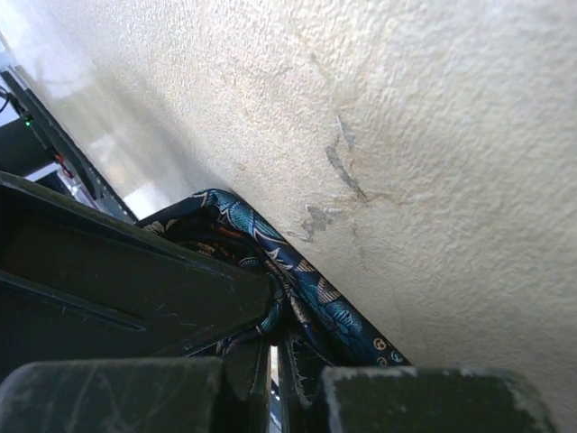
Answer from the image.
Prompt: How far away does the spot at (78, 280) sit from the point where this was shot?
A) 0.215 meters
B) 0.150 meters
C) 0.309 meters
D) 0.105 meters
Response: D)

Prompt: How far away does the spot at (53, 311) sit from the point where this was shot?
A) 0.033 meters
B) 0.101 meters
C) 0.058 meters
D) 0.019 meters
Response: B)

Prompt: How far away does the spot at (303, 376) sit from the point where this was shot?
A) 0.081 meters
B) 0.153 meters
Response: A)

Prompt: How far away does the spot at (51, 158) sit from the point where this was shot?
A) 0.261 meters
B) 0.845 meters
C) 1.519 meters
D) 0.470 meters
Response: D)

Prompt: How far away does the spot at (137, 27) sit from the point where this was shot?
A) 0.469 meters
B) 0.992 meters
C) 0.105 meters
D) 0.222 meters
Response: C)

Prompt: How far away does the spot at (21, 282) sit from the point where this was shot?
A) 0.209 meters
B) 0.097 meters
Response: B)

